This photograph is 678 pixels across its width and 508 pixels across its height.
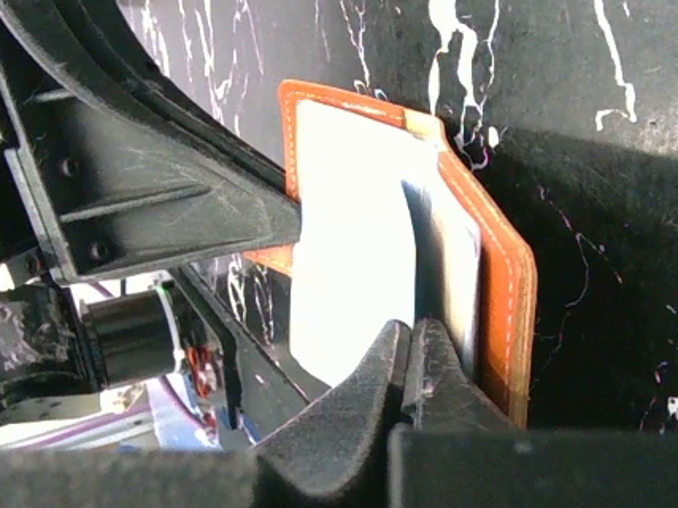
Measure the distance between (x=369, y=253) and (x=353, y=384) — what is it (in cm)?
9.8

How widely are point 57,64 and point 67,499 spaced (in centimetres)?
21.5

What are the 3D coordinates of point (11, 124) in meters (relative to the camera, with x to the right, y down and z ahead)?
(-0.100, -0.040, 0.232)

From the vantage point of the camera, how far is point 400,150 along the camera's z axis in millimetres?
180

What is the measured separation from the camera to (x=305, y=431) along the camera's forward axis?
0.281 feet

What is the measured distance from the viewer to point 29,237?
251 millimetres

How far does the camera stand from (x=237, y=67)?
316 mm

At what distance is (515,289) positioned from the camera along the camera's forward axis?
4.93 inches

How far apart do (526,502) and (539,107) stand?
12.6 cm

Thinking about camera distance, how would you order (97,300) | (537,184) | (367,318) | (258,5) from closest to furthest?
(537,184), (367,318), (258,5), (97,300)

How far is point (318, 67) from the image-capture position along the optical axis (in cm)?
24.1

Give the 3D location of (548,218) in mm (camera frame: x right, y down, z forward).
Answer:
(47, -8, 148)

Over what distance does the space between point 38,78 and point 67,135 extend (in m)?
0.019

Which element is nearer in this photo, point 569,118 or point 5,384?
point 569,118

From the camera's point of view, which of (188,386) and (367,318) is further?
(188,386)

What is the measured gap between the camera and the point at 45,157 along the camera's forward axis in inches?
9.28

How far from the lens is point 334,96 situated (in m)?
0.206
